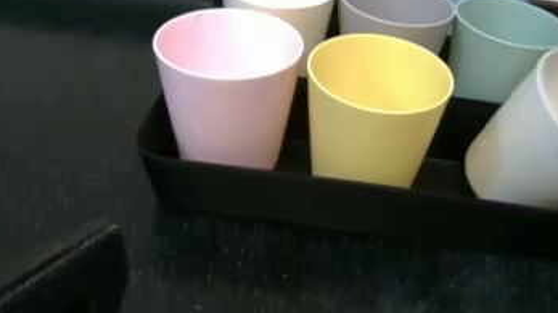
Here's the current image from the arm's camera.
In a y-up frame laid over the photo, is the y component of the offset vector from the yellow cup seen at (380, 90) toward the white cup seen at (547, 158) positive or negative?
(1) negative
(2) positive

1

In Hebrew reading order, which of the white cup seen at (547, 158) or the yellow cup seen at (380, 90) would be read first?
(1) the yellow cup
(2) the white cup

2

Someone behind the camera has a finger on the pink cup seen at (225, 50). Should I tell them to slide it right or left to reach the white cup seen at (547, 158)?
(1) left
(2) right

2

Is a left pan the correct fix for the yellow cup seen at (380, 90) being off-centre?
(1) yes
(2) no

2

